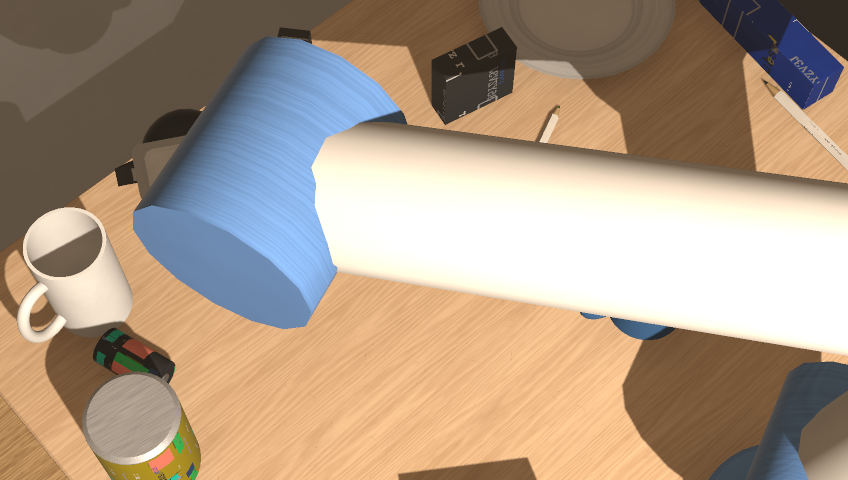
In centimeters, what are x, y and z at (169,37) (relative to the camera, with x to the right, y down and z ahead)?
(-30.3, -24.1, 160.2)

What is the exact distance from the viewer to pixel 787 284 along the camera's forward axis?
2.074 feet

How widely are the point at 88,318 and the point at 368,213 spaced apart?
51.5 centimetres

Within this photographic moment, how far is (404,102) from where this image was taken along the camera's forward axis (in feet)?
4.164

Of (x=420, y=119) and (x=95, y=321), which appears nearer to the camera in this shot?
(x=95, y=321)

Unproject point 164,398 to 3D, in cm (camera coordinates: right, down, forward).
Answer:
(-19.5, 11.9, 101.3)

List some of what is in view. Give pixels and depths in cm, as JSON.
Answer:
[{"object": "box", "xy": [473, 75], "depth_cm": 121.0}, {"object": "mug", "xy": [82, 293], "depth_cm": 108.4}]

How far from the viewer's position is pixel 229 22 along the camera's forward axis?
5.473ft

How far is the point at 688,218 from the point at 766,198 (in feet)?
0.126

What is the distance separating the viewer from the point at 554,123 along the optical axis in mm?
1251

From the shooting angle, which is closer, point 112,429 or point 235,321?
point 112,429

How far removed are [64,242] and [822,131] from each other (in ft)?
2.253

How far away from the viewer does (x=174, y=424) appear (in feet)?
3.295

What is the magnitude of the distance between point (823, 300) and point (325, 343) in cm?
59.3

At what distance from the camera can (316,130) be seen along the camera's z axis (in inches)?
27.44

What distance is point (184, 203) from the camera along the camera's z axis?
67.4cm

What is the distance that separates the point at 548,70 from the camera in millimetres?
1268

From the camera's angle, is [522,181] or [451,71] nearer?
[522,181]
